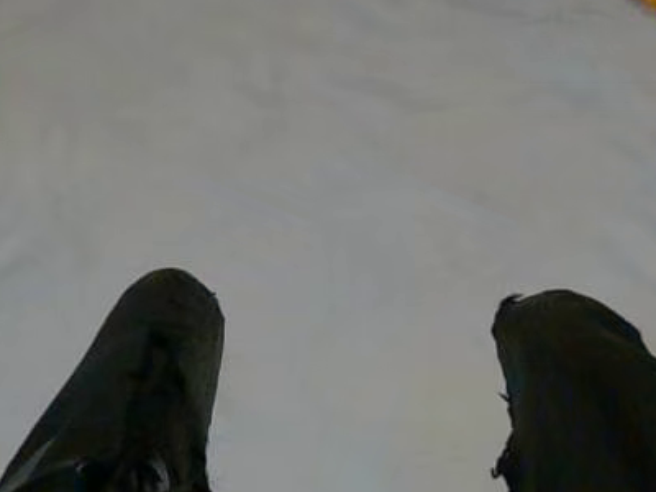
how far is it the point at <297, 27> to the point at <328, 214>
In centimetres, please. About 27.2 centimetres.
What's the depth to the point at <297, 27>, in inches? About 23.5 inches.
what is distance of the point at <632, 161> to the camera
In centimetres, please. About 41.3 centimetres.
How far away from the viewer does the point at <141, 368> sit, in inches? About 2.8 inches.
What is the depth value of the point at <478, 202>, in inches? About 15.4 inches.
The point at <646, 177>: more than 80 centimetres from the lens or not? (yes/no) No.
